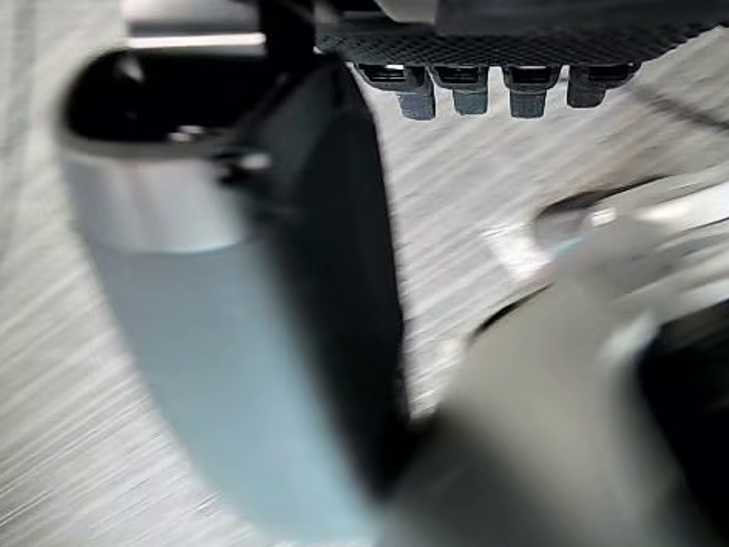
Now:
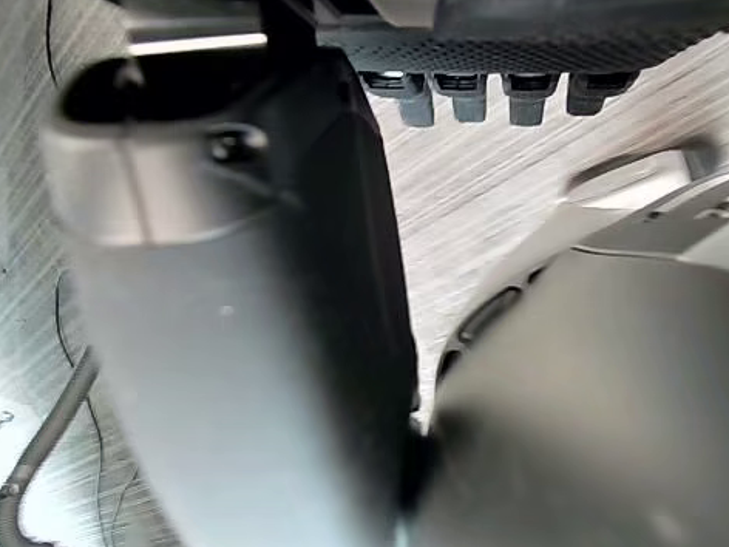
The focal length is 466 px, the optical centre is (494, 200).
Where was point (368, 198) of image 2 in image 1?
on the gripper
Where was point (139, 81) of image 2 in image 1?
on the gripper
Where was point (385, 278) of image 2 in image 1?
on the gripper
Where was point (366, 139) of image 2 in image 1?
on the gripper
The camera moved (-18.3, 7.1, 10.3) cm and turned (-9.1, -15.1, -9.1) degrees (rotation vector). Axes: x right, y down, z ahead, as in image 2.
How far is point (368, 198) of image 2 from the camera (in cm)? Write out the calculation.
Same point in image 1: it moves with the camera, so can't triangulate
Depth ≈ 6.0 cm
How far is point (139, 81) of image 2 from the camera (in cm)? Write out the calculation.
Same point in image 1: it moves with the camera, so can't triangulate
Depth ≈ 4.8 cm
